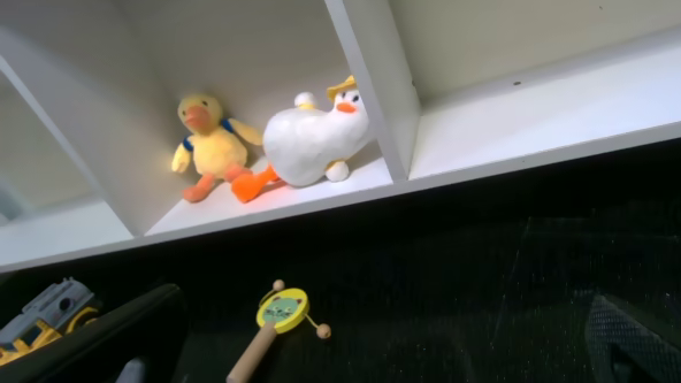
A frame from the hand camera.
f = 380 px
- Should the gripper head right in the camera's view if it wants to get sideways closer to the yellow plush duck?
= no
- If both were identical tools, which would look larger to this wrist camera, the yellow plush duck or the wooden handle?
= the wooden handle
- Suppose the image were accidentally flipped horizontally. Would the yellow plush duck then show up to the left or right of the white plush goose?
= right
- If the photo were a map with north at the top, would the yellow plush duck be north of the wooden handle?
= yes
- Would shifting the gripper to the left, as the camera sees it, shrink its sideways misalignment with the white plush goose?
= yes
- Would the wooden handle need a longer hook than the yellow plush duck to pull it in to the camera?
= no
